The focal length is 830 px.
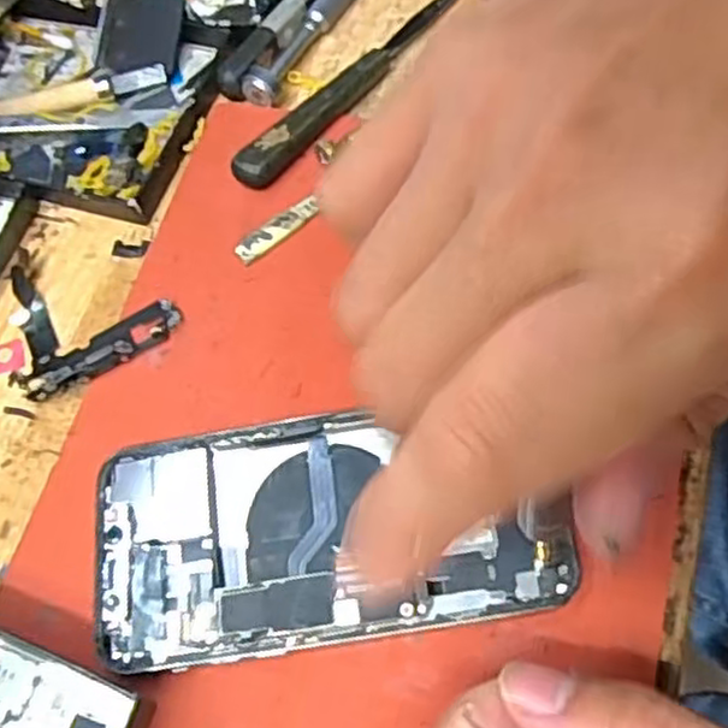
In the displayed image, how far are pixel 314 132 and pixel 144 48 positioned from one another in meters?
0.096

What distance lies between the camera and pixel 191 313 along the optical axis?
31.1 centimetres

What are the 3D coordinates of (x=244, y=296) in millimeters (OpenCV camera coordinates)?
(-45, -25, 312)

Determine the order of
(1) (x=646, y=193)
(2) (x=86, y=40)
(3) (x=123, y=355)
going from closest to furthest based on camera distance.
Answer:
(1) (x=646, y=193) → (3) (x=123, y=355) → (2) (x=86, y=40)

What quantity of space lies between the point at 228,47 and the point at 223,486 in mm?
205

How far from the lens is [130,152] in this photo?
13.56 inches

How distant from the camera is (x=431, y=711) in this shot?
242mm

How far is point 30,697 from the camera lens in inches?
9.23

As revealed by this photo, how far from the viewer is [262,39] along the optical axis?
0.357 m

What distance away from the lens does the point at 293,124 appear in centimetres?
33.1

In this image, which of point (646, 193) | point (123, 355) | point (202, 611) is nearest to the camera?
point (646, 193)

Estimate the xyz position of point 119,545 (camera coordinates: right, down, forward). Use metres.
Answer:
(-0.078, 0.058, 0.268)

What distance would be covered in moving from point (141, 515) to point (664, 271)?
0.200m

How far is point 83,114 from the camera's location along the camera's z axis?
355 mm

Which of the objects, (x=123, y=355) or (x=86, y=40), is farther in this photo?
(x=86, y=40)

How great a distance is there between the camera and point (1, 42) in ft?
1.278

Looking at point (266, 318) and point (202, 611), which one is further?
point (266, 318)

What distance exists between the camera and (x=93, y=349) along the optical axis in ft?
1.008

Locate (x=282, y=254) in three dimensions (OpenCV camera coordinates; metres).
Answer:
(-0.031, -0.042, 0.317)

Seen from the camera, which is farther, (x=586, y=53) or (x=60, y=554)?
(x=60, y=554)

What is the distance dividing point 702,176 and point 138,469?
8.24 inches

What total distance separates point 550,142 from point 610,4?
1.15 inches

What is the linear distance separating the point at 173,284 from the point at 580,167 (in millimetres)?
220
